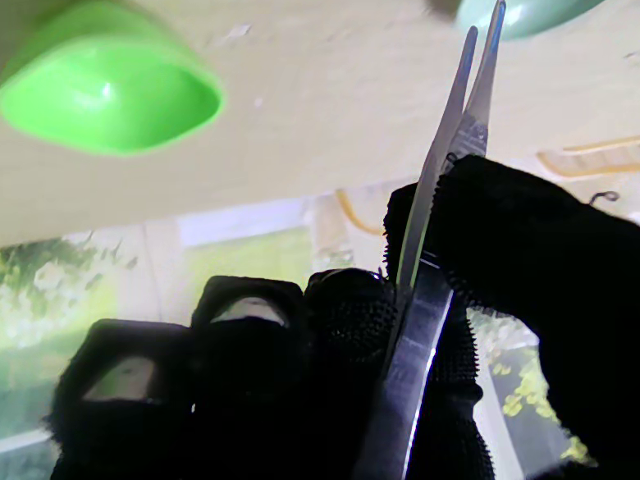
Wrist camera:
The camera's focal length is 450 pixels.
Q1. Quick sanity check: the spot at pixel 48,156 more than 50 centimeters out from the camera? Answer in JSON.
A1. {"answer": false}

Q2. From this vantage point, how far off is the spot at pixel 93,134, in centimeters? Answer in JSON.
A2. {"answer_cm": 25.6}

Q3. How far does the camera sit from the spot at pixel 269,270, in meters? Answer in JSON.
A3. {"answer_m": 0.579}

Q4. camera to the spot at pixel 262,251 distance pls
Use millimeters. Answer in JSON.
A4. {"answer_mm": 583}

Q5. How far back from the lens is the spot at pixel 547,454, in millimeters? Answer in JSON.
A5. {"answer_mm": 531}

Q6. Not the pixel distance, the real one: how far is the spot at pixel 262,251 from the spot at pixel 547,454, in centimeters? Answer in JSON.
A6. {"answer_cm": 43.8}

